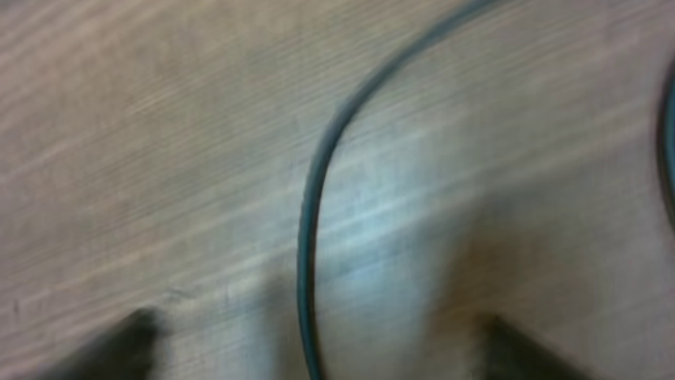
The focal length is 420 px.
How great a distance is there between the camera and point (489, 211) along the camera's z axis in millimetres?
135

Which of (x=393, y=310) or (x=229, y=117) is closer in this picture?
(x=393, y=310)

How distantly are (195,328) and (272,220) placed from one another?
0.155 ft

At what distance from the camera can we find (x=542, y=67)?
13.8 centimetres

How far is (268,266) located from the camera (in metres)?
0.15

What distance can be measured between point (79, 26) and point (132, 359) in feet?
0.55

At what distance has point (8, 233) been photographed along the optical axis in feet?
0.56

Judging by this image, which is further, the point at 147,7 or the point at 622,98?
the point at 147,7

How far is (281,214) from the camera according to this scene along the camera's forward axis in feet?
0.49

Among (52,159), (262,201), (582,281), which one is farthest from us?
(52,159)

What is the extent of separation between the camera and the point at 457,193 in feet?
0.45

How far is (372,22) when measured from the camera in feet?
0.50

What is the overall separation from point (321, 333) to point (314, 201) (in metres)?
0.04

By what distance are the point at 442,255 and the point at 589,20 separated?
0.09m

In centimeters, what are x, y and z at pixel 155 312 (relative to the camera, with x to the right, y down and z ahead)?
(-6.7, 4.5, 15.4)

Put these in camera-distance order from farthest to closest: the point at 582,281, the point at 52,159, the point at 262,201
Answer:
the point at 52,159
the point at 262,201
the point at 582,281

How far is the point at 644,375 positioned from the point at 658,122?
0.241 feet

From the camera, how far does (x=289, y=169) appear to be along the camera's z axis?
0.15 meters

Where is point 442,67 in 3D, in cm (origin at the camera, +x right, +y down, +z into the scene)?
(3.6, -4.2, 14.5)

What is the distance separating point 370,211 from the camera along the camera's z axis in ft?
0.47

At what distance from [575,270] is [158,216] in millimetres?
144

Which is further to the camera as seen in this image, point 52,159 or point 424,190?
point 52,159

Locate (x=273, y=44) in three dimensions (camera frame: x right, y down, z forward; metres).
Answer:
(-0.025, -0.056, 0.160)
